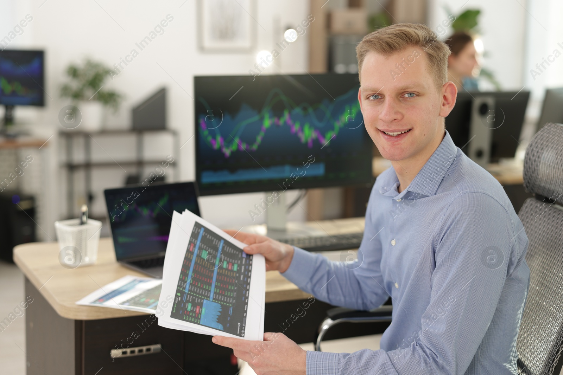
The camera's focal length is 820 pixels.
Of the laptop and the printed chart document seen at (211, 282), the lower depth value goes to the printed chart document.
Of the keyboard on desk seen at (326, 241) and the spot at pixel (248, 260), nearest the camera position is the spot at pixel (248, 260).
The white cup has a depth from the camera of 211 cm.
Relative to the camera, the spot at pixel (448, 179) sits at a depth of 174 cm.
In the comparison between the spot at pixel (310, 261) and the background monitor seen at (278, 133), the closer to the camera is the spot at pixel (310, 261).
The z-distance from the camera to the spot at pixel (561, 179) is 176 cm.
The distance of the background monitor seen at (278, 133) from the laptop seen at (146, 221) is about 47 cm.
